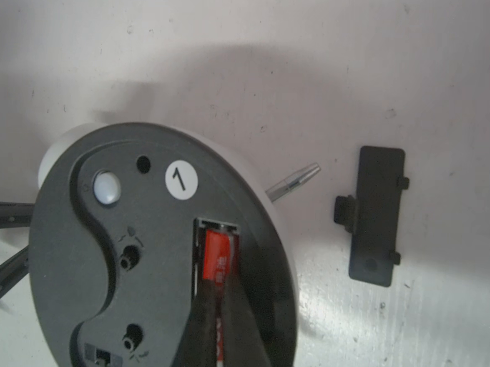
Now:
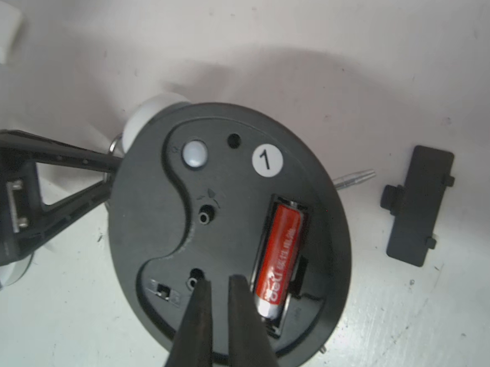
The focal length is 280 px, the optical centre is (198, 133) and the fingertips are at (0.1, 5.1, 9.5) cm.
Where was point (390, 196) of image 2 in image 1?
[342, 209]
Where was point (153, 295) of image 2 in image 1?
[93, 365]
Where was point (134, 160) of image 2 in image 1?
[44, 209]
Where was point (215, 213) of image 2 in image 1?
[140, 254]
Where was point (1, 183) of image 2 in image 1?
out of view
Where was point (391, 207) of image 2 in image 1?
[345, 222]
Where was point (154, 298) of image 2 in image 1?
out of view
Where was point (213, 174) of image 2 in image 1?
[129, 208]
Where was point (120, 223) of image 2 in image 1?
[42, 285]
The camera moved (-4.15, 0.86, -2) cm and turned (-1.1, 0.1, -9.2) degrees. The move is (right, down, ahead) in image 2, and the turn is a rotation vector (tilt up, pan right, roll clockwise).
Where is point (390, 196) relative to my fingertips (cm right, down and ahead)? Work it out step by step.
In image 1: (342, 209)
Lens distortion: small
With the camera's turn undone = (342, 209) rotated by (1.1, -0.1, 9.2) degrees = (327, 225)
Disparity in x = 327 - 390 = -63 px
Pixels from centre = 327 - 198 = 129 px
Depth = (focal length * move right - pixels from centre * move ahead) / disparity = (280 * (-4.15) - 129 * (-2)) / (-63) = (-1162 - (-258)) / (-63) = -904 / (-63) = 14.3 cm
Right of the camera: about 9.8 cm
Down from the camera: about 3.0 cm
From the fingertips = (right, down, depth) - fingertips = (9.8, 3.0, 14.3) - (0.1, 5.1, 9.5) = (9.7, -2.1, 4.8) cm
Between the fingers? no
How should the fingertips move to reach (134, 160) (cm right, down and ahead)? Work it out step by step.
In image 1: (44, 209)
Lens distortion: small
With the camera's turn undone = (44, 209) rotated by (1.1, -0.1, 9.2) degrees = (34, 178)
Disparity in x = 34 - 134 = -100 px
Pixels from centre = 34 - 198 = -164 px
Depth = (focal length * move right - pixels from centre * move ahead) / disparity = (280 * (-4.15) - (-164) * (-2)) / (-100) = (-1162 - 328) / (-100) = -1490 / (-100) = 14.9 cm
Right of the camera = (x - centre x) * depth / focal length = (134 - 198) * 14.9 / 280 = -3.4 cm
Down from the camera = (y - centre y) * depth / focal length = (160 - 133) * 14.9 / 280 = 1.4 cm
From the fingertips = (right, down, depth) - fingertips = (-3.4, 1.4, 14.9) - (0.1, 5.1, 9.5) = (-3.5, -3.7, 5.4) cm
Between the fingers? no
